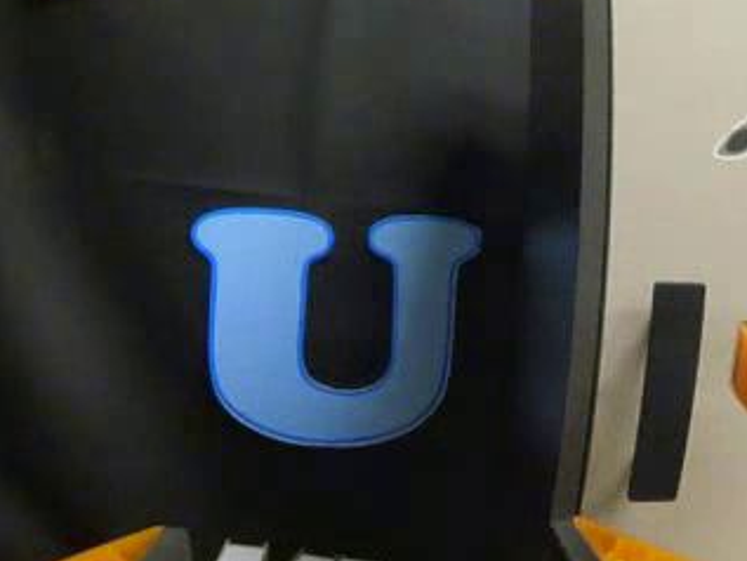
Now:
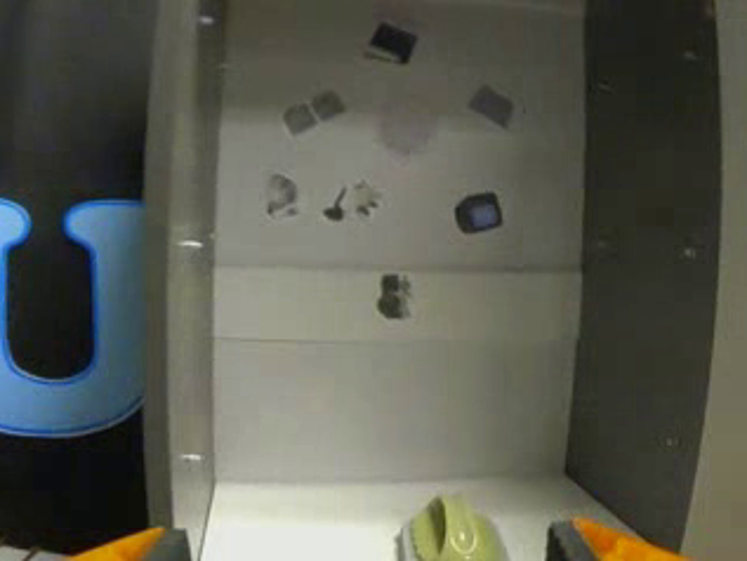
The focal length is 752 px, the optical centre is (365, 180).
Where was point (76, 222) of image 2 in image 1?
[379, 237]
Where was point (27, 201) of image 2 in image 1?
[331, 216]
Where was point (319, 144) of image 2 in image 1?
hidden
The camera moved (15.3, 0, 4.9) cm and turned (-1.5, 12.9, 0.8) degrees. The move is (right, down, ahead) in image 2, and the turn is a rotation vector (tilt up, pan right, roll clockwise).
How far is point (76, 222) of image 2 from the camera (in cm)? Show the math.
Same point in image 1: (379, 237)
Lens distortion: too large to triangulate
Estimated depth ≈ 82.2 cm
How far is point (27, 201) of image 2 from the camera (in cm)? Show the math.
Same point in image 1: (331, 216)
Lens distortion: too large to triangulate
Estimated depth ≈ 80.7 cm
